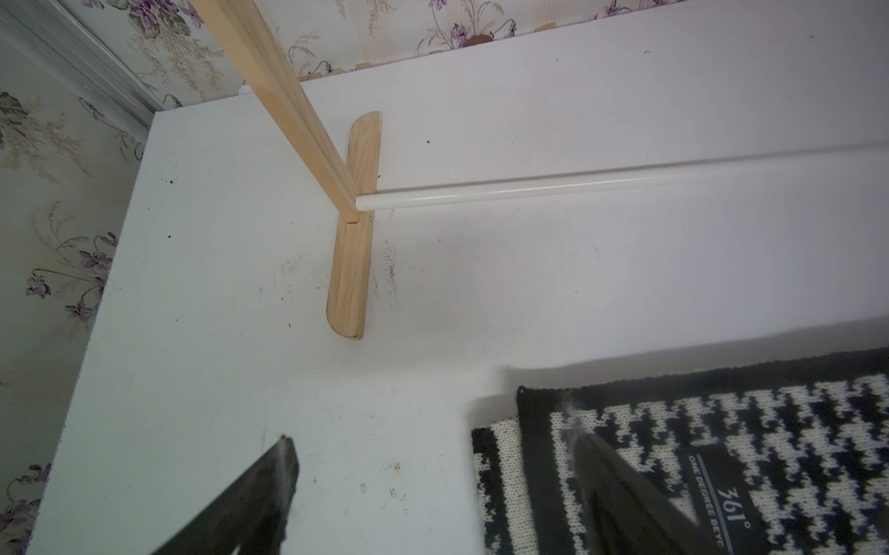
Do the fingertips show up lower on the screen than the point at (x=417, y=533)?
no
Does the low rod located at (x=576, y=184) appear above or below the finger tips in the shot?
above
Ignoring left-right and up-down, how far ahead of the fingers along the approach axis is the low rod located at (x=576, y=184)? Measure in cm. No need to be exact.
22
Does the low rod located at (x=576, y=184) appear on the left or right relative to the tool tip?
right
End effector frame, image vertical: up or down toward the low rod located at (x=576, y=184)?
up
